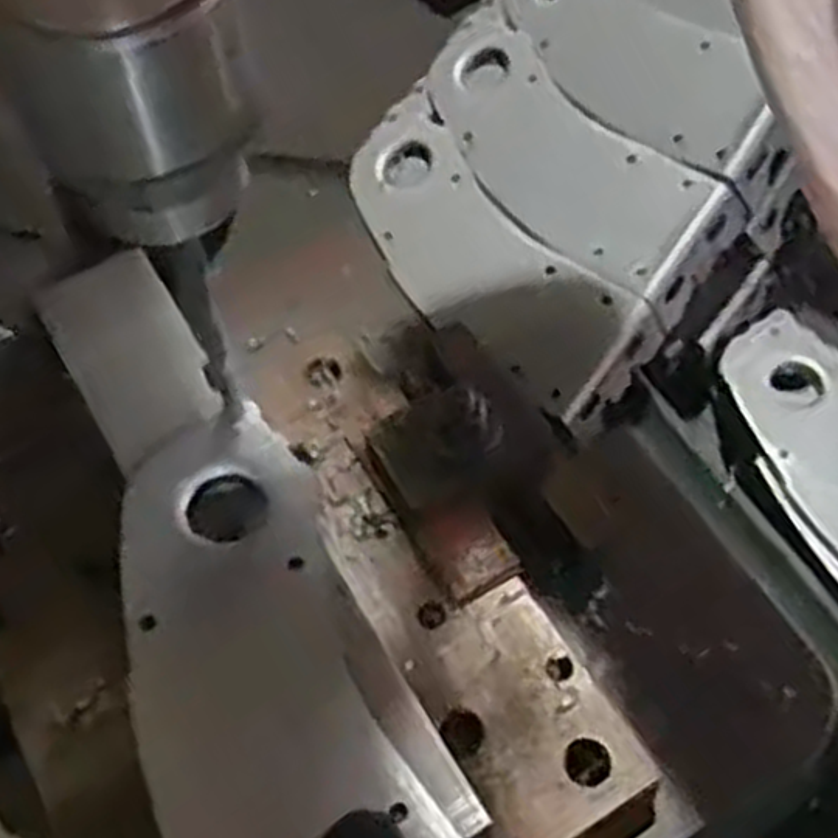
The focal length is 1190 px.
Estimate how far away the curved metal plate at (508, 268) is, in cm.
53.4
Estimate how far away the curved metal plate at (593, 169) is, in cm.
54.6
